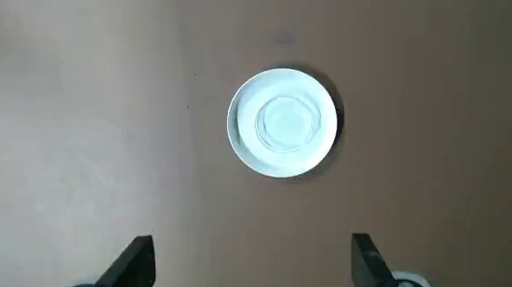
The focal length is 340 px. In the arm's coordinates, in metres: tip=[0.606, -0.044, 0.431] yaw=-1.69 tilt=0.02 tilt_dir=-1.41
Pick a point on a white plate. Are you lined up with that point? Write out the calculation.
White plate: at (281, 116)
Where the gripper would land: (266, 124)
Error right in the picture ≈ 0.026 m
Error up in the picture ≈ 0.014 m
Picture right, in the arm's axes = (cos(yaw), sin(yaw)) = (cos(-1.69), sin(-1.69)) = (-0.119, -0.993)
Picture up, in the arm's axes = (-sin(yaw), cos(yaw)) = (0.993, -0.119)
Move = error right * picture right + error up * picture up = 0.026 * (-0.119, -0.993) + 0.014 * (0.993, -0.119) = (0.011, -0.027) m
Target = tip + move = (0.606, -0.044) + (0.011, -0.027) = (0.617, -0.071) m
Length of the move = sqrt(0.011^2 + (-0.027)^2) = 0.029 m
Lined up (within 0.02 m)? 0.029 >= 0.02, so no
